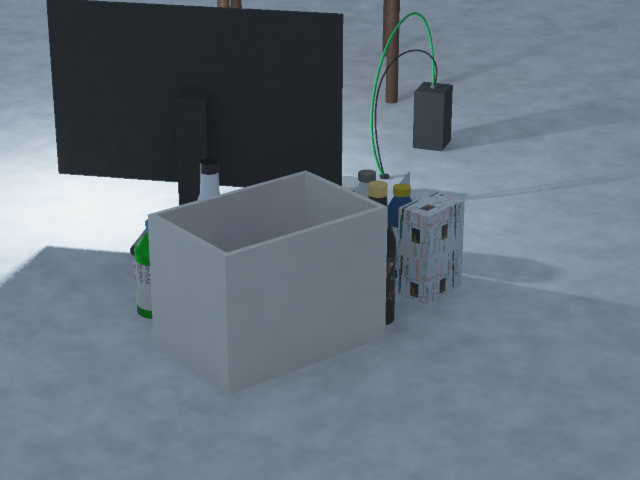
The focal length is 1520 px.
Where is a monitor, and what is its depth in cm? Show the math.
Position in the image: (195, 92)
Edges: (53, 101), (342, 105)
Span in the image = √((342 − 53)² + (105 − 101)²) = 289 px
Real span ≈ 51.5 cm
Distance = focal length × real span / span in the image = 1520 × 51.5 / 289 = 270.9 cm
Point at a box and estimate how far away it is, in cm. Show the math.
Position in the image: (430, 246)
Edges: (427, 302), (432, 192)
Span in the image = √((432 − 427)² + (302 − 192)²) = 110 px
Real span ≈ 18.3 cm
Distance = focal length × real span / span in the image = 1520 × 18.3 / 110 = 252.9 cm
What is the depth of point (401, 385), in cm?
224.3
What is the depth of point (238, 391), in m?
2.23
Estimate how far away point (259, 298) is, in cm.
219.4
